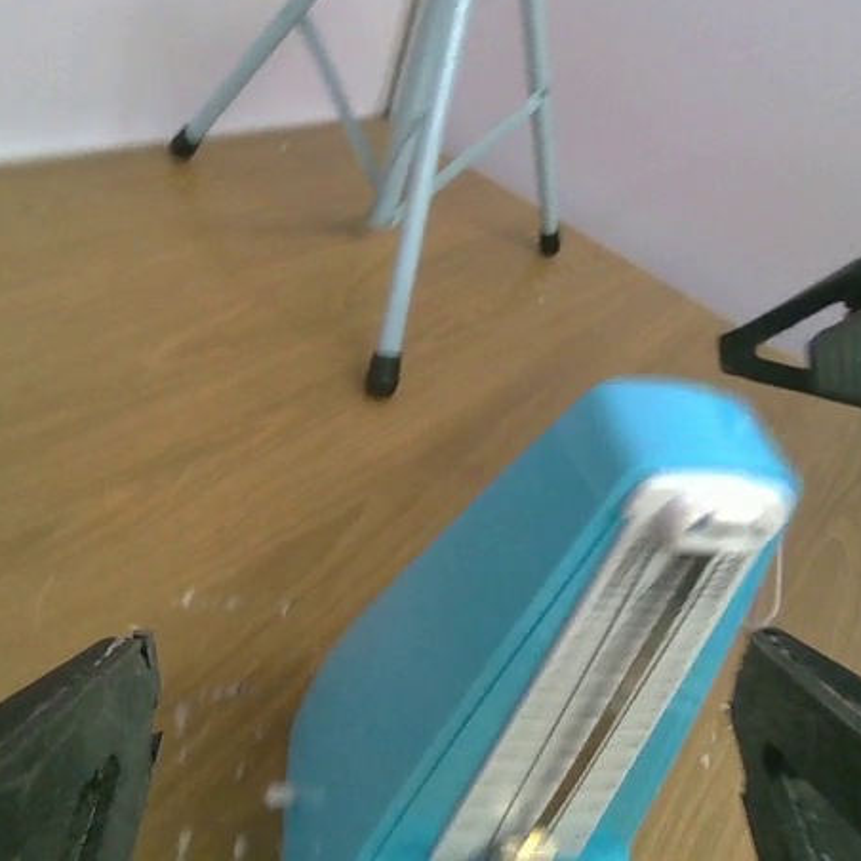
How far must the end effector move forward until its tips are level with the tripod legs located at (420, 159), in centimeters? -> 35.8 cm.
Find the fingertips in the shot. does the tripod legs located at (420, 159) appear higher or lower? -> Higher.
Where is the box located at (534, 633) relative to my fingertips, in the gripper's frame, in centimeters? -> 1.8 cm right, 2.8 cm down, 3.9 cm forward.
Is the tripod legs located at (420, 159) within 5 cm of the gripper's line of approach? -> Yes.
